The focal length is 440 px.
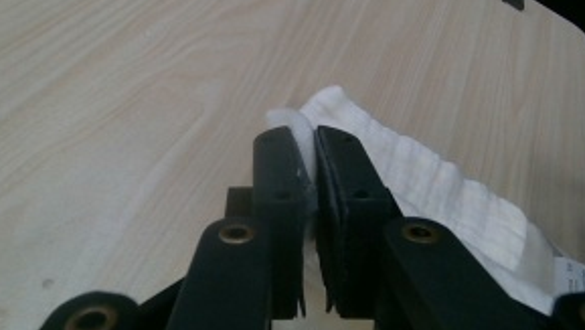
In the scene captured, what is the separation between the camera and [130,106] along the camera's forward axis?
190mm

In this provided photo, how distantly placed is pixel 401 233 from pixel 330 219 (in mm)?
15

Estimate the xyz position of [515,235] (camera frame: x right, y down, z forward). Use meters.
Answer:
(0.112, 0.035, 0.232)

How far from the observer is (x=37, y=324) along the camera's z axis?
137 mm

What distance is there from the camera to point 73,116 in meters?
0.177

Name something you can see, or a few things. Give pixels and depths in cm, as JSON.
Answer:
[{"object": "small printed label", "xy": [577, 276], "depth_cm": 23.2}]

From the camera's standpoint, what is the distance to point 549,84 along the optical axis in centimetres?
34.3

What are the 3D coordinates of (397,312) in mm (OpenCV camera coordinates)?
(16, 23, 71)

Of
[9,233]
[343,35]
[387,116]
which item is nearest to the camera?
[9,233]

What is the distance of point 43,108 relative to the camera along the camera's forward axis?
0.174 m

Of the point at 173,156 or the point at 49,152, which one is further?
the point at 173,156

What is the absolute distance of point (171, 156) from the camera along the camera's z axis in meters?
0.185

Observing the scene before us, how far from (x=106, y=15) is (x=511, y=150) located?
0.810ft

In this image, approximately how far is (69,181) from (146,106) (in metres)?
0.049

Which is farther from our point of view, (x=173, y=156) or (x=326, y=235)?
(x=173, y=156)

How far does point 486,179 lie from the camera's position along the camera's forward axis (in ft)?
0.839

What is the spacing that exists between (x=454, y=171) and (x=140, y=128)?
0.160m

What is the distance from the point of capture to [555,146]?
0.985 feet
